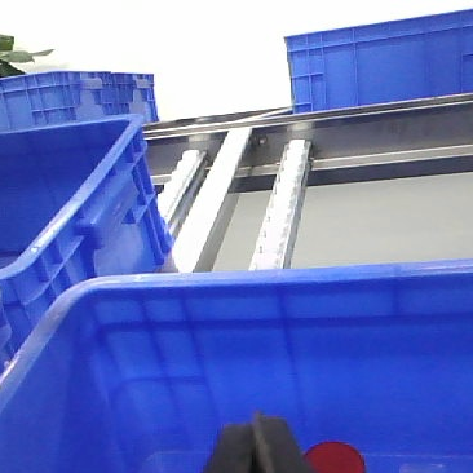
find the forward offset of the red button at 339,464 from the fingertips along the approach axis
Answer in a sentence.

I'd say 22.0 cm.

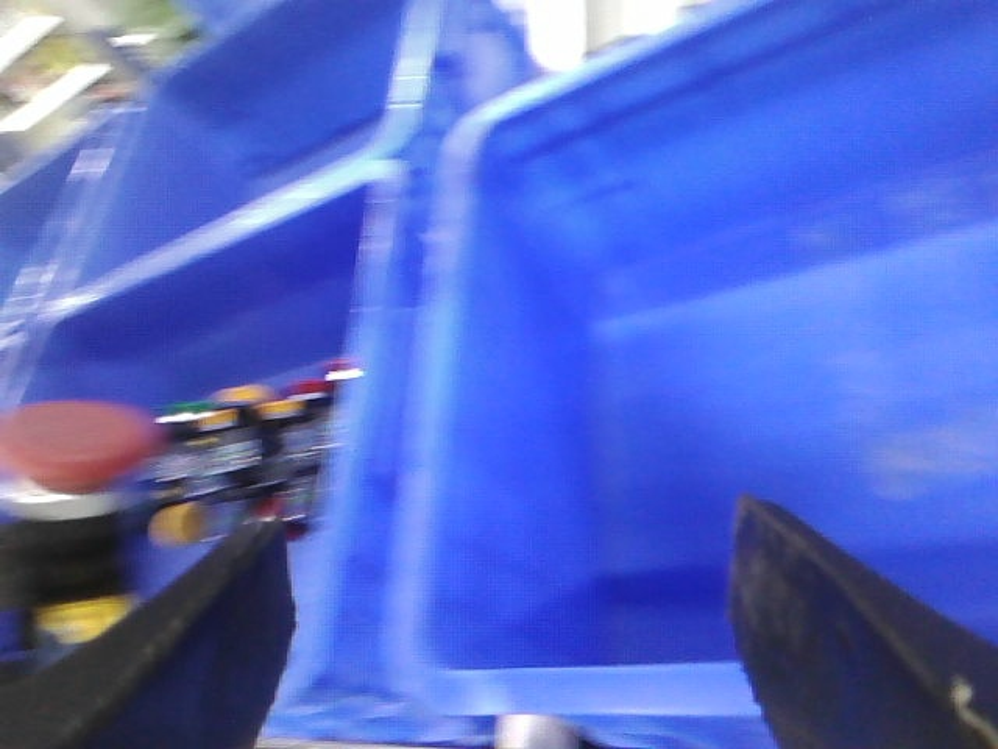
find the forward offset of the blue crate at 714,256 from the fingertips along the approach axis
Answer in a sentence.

I'd say 40.5 cm.

